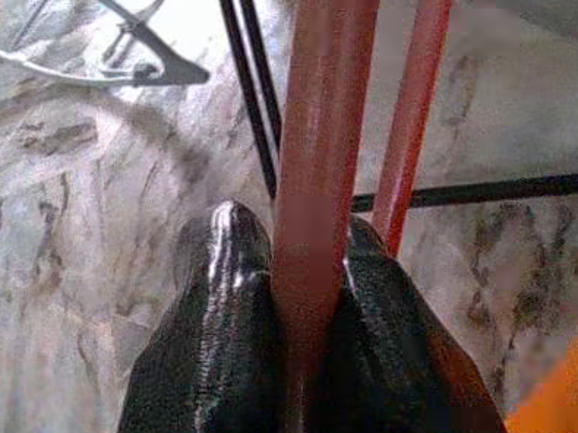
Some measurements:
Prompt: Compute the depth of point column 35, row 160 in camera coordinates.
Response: Depth: 112.6 centimeters.

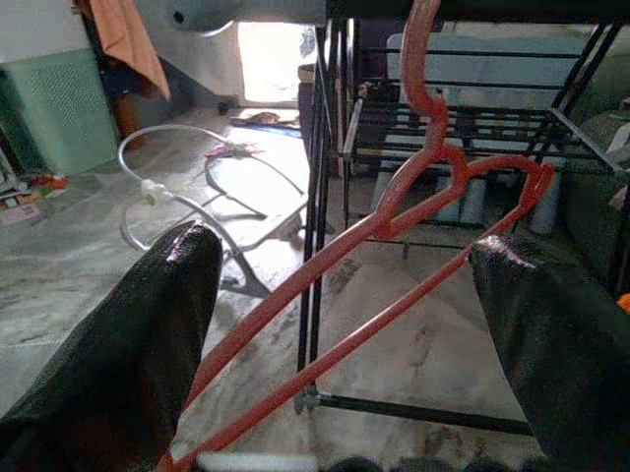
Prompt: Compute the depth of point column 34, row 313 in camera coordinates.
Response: Depth: 114.0 centimeters.

